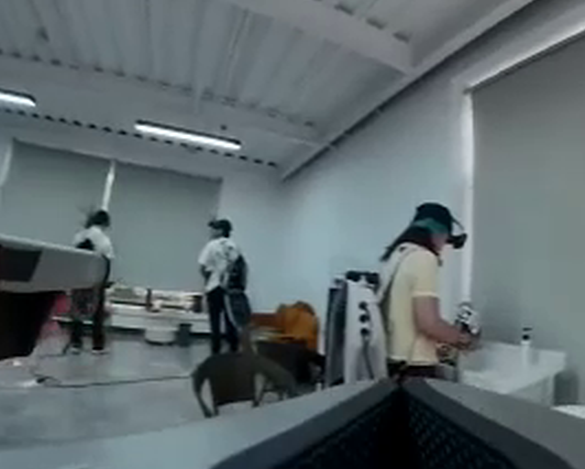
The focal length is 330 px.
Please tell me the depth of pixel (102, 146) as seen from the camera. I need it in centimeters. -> 474.1 cm
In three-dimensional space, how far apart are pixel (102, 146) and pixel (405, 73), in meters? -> 4.362 m
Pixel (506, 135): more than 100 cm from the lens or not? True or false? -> true
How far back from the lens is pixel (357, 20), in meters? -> 2.020 m
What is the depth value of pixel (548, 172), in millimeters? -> 1375 mm
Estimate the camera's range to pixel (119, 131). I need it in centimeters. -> 481.7 cm
